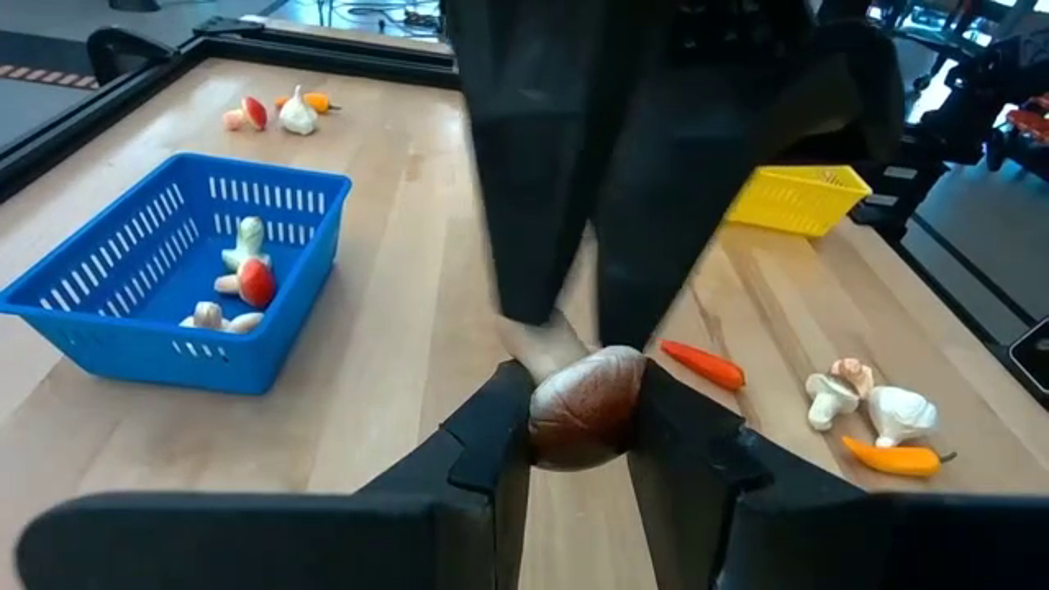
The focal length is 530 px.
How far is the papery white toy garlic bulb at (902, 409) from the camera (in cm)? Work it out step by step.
Physical size ≈ 3.0 cm
Edge pixels: (902, 389), (902, 441)
Size in the image = 441 - 389 = 52 px
Distance from the camera = focal length * physical size / size in the image = 530 * 3.0 / 52 = 30.6 cm
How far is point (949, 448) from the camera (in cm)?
31.9
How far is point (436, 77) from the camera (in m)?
0.63
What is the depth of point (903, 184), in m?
0.72
